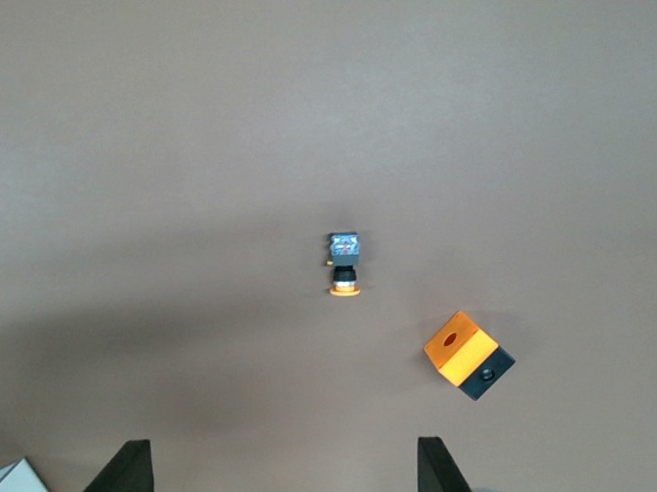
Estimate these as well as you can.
- how far should the hand go to the side and up or down to be in front of the button at <343, 267>
(Unit: mm)
- Relative to where the gripper currently aims, the button at <343, 267> lies 50 mm right and 31 mm up.
- I need to know whether the orange block at <468, 354> is less than 200 mm from the hand's fingertips. Answer yes or no.
- no
- Would the button at <343, 267> remain out ahead of the end effector after it moves 200 mm forward? Answer yes or no.
- yes
